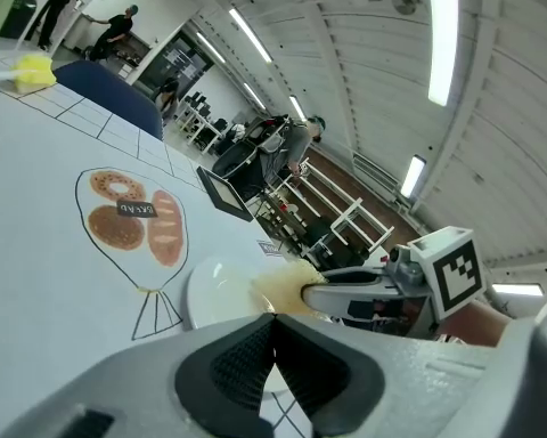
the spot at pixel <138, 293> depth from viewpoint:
0.1 m.
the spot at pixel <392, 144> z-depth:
2.7 m.
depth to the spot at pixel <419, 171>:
2.1 m.
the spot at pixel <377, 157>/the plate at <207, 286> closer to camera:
The plate at <207, 286>.
